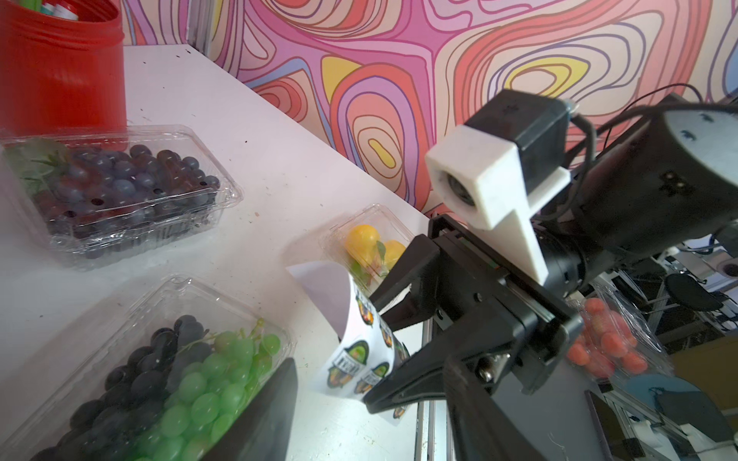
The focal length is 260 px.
The lateral move that lines the hand up with the large grape box at 108,194 is 240 millimeters to the left.
In the wrist view, the vertical jog that puts the tool tip in line with the large grape box at 108,194 is 6 millimeters up.
Along the gripper's pointing direction, the large grape box at 108,194 lies ahead of the fingertips by 161 millimeters.
The gap between the jaw tips and the sticker sheet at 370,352 is about 16 millimeters.
